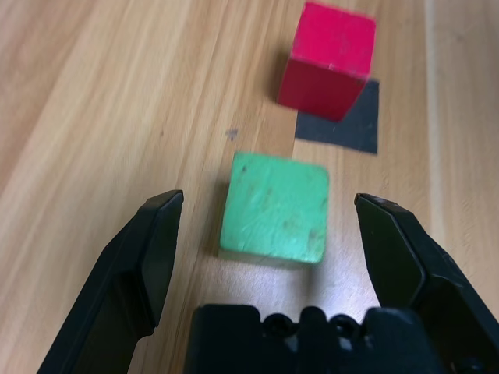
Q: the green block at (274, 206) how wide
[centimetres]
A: Around 4.2 cm, I'd say.
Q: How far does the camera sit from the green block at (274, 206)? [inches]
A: I'd say 5.0 in.
